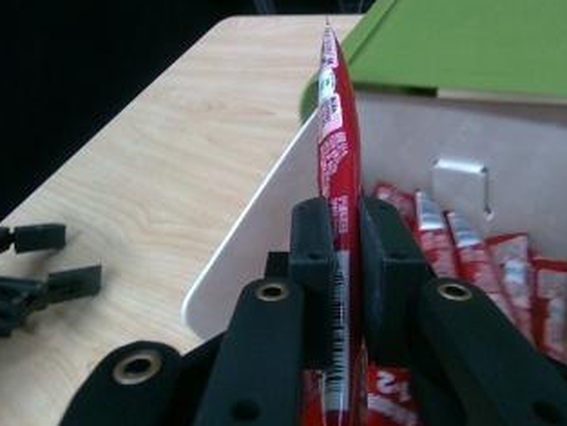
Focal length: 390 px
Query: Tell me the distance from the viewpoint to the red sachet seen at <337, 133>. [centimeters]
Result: 12.2
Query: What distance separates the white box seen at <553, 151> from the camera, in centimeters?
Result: 16.2
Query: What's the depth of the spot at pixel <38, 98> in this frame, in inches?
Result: 37.0
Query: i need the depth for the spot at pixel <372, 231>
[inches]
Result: 3.5
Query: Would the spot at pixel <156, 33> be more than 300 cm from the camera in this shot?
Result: no
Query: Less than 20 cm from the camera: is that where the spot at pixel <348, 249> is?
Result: yes
